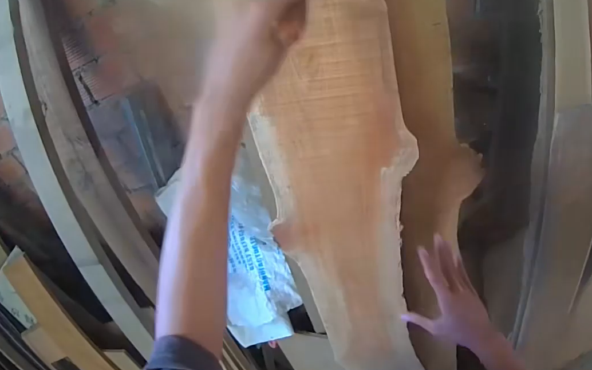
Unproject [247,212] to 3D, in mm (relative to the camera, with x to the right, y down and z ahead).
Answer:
(-124, 70, 898)

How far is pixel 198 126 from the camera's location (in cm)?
31.0

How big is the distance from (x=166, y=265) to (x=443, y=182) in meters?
0.448

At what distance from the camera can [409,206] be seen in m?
0.551

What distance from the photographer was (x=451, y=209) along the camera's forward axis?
1.922 feet

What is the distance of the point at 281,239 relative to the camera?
0.587 m

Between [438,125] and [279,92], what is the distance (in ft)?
0.814

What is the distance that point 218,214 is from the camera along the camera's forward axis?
12.49 inches

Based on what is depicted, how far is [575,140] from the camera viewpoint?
17.84 inches

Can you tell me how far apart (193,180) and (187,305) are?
4.33 inches

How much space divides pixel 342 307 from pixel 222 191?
17.94 inches

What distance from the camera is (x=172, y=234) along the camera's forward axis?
12.04 inches

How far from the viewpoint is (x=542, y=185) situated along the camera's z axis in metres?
0.524

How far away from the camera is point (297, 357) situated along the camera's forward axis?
1.077 meters

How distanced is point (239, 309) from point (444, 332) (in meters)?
0.657

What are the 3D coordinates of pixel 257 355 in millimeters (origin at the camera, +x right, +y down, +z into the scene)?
(-180, 677, 1306)

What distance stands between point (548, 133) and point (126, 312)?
1.034 meters

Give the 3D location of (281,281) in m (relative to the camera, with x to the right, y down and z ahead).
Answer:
(-0.044, 0.253, 0.912)
